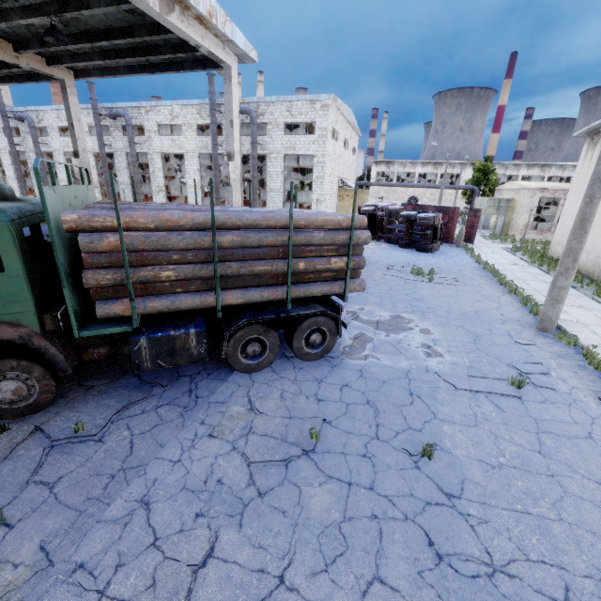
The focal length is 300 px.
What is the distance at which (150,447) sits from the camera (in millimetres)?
5008

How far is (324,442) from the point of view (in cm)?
525

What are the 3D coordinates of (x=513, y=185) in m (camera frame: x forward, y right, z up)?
(32.91, 23.29, 12.60)

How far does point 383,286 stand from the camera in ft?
45.7

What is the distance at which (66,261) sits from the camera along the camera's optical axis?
491 cm

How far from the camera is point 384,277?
50.7 ft

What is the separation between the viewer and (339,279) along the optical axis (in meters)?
7.14

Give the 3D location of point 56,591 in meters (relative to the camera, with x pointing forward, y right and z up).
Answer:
(3.19, -2.58, -3.08)

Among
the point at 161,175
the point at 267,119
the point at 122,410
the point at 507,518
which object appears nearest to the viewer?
the point at 507,518

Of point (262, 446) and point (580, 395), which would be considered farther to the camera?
point (580, 395)

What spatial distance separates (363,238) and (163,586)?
6356mm

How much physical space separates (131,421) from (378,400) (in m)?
4.78

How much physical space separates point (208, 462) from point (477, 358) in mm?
7227

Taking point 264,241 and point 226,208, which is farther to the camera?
point 226,208

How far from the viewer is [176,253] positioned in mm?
5484

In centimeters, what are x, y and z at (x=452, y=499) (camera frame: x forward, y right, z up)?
(438, 221, -289)

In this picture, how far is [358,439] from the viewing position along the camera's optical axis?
5.34 metres

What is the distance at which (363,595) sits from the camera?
329 cm

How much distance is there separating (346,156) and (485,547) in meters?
37.6

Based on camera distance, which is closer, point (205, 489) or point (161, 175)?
point (205, 489)

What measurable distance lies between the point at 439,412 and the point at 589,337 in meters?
7.54

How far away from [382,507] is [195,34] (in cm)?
1104

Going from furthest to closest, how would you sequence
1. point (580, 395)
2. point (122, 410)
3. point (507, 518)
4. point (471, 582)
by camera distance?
point (580, 395) → point (122, 410) → point (507, 518) → point (471, 582)
